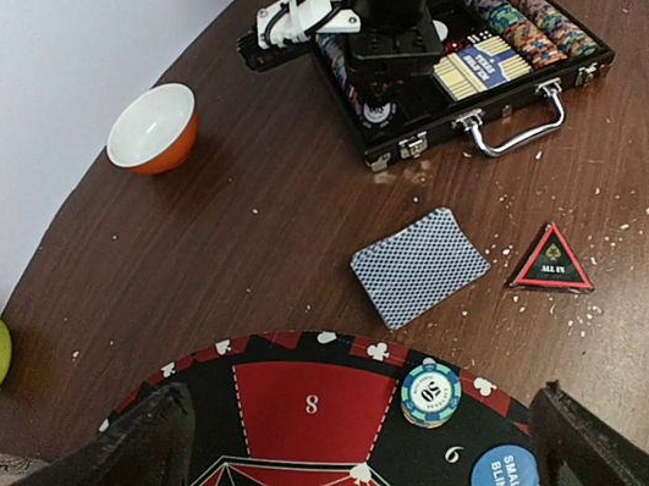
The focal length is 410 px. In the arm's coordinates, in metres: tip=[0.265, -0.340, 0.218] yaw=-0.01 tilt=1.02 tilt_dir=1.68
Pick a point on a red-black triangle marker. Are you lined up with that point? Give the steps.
Red-black triangle marker: at (553, 266)
Spot straight below the gripper: (416, 430)
Error right in the image ≈ 0.113 m
Error up in the image ≈ 0.112 m
Image right, in the arm's axes = (cos(yaw), sin(yaw)) = (cos(-0.01), sin(-0.01)) = (1.000, -0.010)
Image up, in the arm's axes = (-sin(yaw), cos(yaw)) = (0.010, 1.000)
Move = error right × image right + error up × image up = 0.113 × (1.000, -0.010) + 0.112 × (0.010, 1.000) = (0.114, 0.111) m
Goal = tip + move = (0.265, -0.340) + (0.114, 0.111) = (0.379, -0.229) m
Length of the move = √(0.114² + 0.111²) = 0.159 m
Lined up (within 0.02 m)? 0.159 ≥ 0.02, so no
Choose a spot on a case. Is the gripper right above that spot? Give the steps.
Case: at (430, 119)
Spot straight below the gripper: (416, 430)
Error right in the image ≈ 0.031 m
Error up in the image ≈ 0.248 m
Image right, in the arm's axes = (cos(yaw), sin(yaw)) = (cos(-0.01), sin(-0.01)) = (1.000, -0.010)
Image up, in the arm's axes = (-sin(yaw), cos(yaw)) = (0.010, 1.000)
Move = error right × image right + error up × image up = 0.031 × (1.000, -0.010) + 0.248 × (0.010, 1.000) = (0.033, 0.248) m
Goal = tip + move = (0.265, -0.340) + (0.033, 0.248) = (0.298, -0.092) m
Length of the move = √(0.033² + 0.248²) = 0.250 m
Lined up (within 0.02 m)? 0.250 ≥ 0.02, so no
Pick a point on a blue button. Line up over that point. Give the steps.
Blue button: at (509, 464)
Spot straight below the gripper: (416, 430)
Error right in the image ≈ 0.064 m
Error up in the image ≈ -0.031 m
Image right, in the arm's axes = (cos(yaw), sin(yaw)) = (cos(-0.01), sin(-0.01)) = (1.000, -0.010)
Image up, in the arm's axes = (-sin(yaw), cos(yaw)) = (0.010, 1.000)
Move = error right × image right + error up × image up = 0.064 × (1.000, -0.010) + (-0.031) × (0.010, 1.000) = (0.064, -0.032) m
Goal = tip + move = (0.265, -0.340) + (0.064, -0.032) = (0.329, -0.372) m
Length of the move = √(0.064² + (-0.032)²) = 0.072 m
Lined up to begin with (within 0.02 m)? 0.072 ≥ 0.02, so no
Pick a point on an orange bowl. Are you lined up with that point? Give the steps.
Orange bowl: at (153, 134)
Spot straight below the gripper: (416, 430)
Error right in the image ≈ -0.286 m
Error up in the image ≈ 0.302 m
Image right, in the arm's axes = (cos(yaw), sin(yaw)) = (cos(-0.01), sin(-0.01)) = (1.000, -0.010)
Image up, in the arm's axes = (-sin(yaw), cos(yaw)) = (0.010, 1.000)
Move = error right × image right + error up × image up = -0.286 × (1.000, -0.010) + 0.302 × (0.010, 1.000) = (-0.283, 0.305) m
Goal = tip + move = (0.265, -0.340) + (-0.283, 0.305) = (-0.018, -0.035) m
Length of the move = √((-0.283)² + 0.305²) = 0.416 m
Lined up (within 0.02 m)? 0.416 ≥ 0.02, so no
